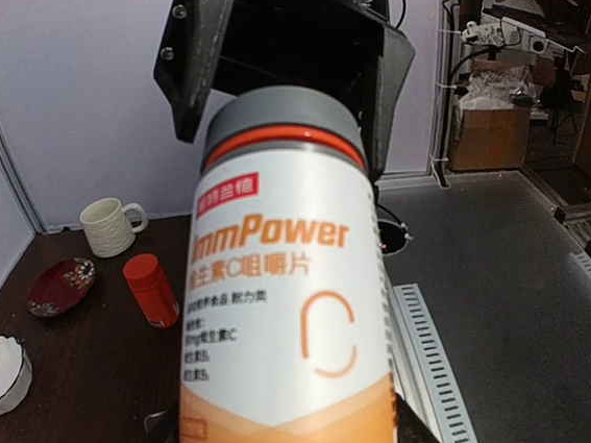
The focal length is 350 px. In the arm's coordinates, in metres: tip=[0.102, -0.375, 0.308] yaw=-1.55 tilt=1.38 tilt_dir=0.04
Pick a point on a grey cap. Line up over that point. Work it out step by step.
Grey cap: pixel (281, 105)
Going straight down, the gripper lands at: (289, 414)
Offset right in the image ≈ 0.006 m (as if seen from straight overhead; perspective puts the point's pixel left of the landing spot)
Offset up in the image ≈ 0.041 m
Image right, in the arm's axes = (cos(yaw), sin(yaw)) = (cos(-1.55), sin(-1.55)) = (0.021, -1.000)
Image up, in the arm's axes = (-sin(yaw), cos(yaw)) = (1.000, 0.021)
Move = offset right * image right + offset up * image up = 0.006 * (0.021, -1.000) + 0.041 * (1.000, 0.021) = (0.041, -0.005) m
Target = tip + move = (0.102, -0.375) + (0.041, -0.005) = (0.143, -0.380) m
Distance to move = sqrt(0.041^2 + (-0.005)^2) = 0.041 m
Lined up to begin with (within 0.02 m)? 0.041 >= 0.02, so no
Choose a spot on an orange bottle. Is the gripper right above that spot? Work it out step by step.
Orange bottle: pixel (143, 272)
Going straight down, the gripper lands at: (289, 414)
Offset right in the image ≈ -0.213 m
Offset up in the image ≈ 0.278 m
Image right, in the arm's axes = (cos(yaw), sin(yaw)) = (cos(-1.55), sin(-1.55)) = (0.021, -1.000)
Image up, in the arm's axes = (-sin(yaw), cos(yaw)) = (1.000, 0.021)
Move = offset right * image right + offset up * image up = -0.213 * (0.021, -1.000) + 0.278 * (1.000, 0.021) = (0.274, 0.219) m
Target = tip + move = (0.102, -0.375) + (0.274, 0.219) = (0.376, -0.156) m
Distance to move = sqrt(0.274^2 + 0.219^2) = 0.351 m
Lined up (within 0.02 m)? 0.351 >= 0.02, so no
